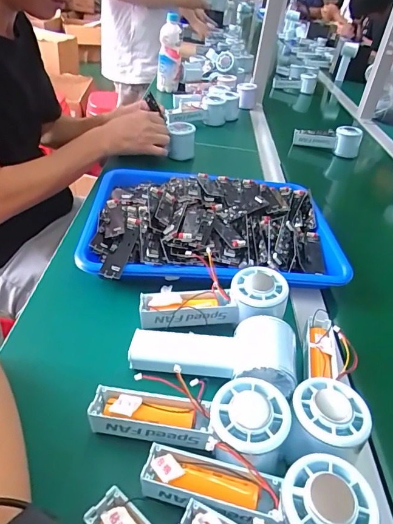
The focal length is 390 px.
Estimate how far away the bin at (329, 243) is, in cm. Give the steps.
Edges: (75, 250), (352, 267)
Real size: about 38.7 cm
Size in pixels = sqrt((352 - 75)^2 + (267 - 250)^2) = 278 px
Depth = focal length * real size / size in pixels = 390 * 38.7 / 278 = 54.3 cm
